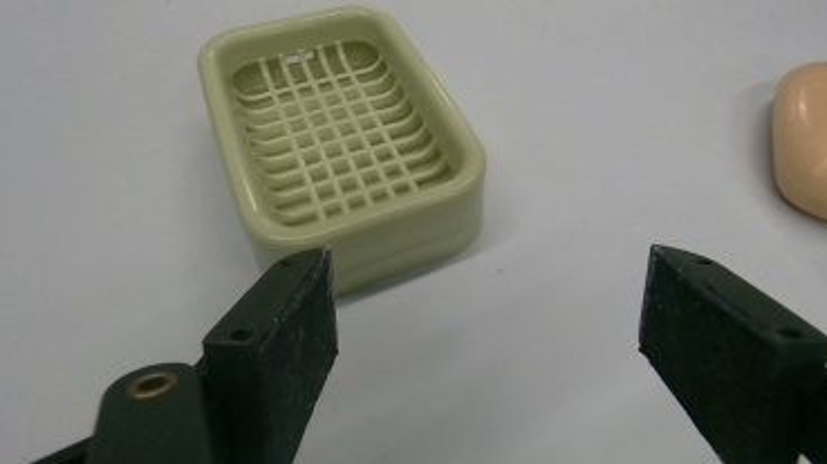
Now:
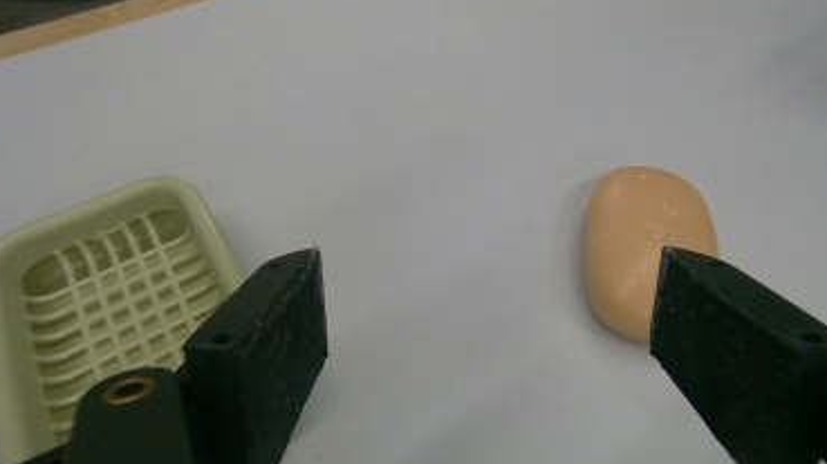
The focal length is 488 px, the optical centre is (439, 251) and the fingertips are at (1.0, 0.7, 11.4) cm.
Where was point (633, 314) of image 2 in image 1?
out of view
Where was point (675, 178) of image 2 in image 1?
out of view
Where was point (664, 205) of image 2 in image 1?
out of view
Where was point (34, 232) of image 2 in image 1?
[247, 36]
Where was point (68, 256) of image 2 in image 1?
[269, 68]
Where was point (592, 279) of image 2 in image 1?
[785, 155]
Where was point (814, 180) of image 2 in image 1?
out of view
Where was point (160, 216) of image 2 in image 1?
[351, 45]
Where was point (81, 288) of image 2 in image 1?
[281, 96]
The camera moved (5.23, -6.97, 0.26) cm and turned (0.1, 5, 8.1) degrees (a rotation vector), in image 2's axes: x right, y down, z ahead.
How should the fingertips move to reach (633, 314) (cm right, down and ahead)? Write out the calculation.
Match in image 1: out of view, so can't triangulate
Estimated depth: about 19.6 cm
Right of the camera = (x - centre x) * depth / focal length = (633 - 439) * 19.6 / 488 = 7.8 cm
Down from the camera = (y - centre y) * depth / focal length = (314 - 251) * 19.6 / 488 = 2.5 cm
From the fingertips = (right, down, depth) - fingertips = (7.8, 2.5, 19.6) - (1.0, 0.7, 11.4) = (6.8, 1.8, 8.2) cm
Between the fingers? no
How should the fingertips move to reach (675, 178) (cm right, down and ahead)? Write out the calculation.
Match in image 1: out of view, so can't triangulate
Estimated depth: about 22.8 cm
Right of the camera = (x - centre x) * depth / focal length = (675 - 439) * 22.8 / 488 = 11.0 cm
Down from the camera = (y - centre y) * depth / focal length = (178 - 251) * 22.8 / 488 = -3.4 cm
From the fingertips = (right, down, depth) - fingertips = (11.0, -3.4, 22.8) - (1.0, 0.7, 11.4) = (10.0, -4.1, 11.4) cm
Between the fingers? no
